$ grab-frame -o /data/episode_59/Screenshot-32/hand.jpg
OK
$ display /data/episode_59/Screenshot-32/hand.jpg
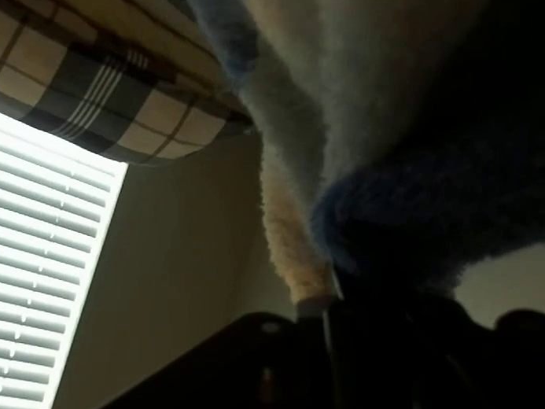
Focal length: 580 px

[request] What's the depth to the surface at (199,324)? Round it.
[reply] ~168 centimeters
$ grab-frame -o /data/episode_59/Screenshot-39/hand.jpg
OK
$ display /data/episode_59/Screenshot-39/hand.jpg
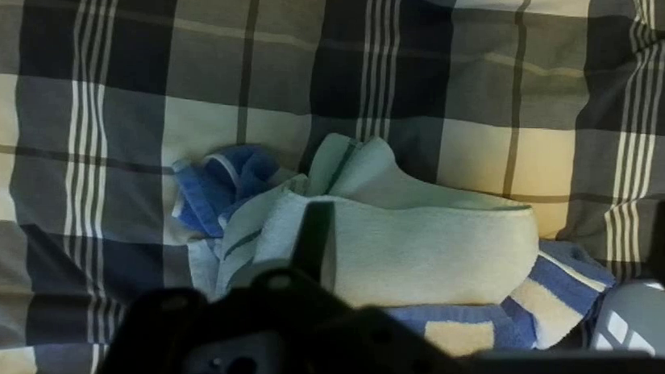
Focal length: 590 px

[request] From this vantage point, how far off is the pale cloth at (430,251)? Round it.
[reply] ~54 centimeters
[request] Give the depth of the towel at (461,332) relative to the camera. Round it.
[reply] ~54 centimeters
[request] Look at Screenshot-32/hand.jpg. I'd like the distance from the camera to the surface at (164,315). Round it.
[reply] ~161 centimeters
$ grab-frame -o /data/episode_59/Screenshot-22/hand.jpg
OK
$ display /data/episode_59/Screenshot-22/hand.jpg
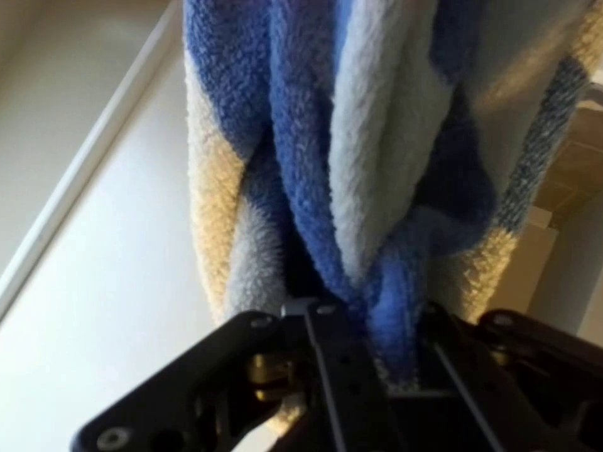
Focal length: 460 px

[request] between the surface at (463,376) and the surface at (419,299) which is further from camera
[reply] The surface at (419,299)
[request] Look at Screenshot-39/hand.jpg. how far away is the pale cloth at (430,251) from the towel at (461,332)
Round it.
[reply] ~8 centimeters
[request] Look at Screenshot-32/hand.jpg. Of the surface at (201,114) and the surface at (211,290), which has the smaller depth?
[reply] The surface at (201,114)
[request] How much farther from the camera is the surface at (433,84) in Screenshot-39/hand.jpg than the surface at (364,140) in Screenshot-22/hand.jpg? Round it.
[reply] 52 centimeters
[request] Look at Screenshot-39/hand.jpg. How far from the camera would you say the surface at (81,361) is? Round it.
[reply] ~66 centimeters
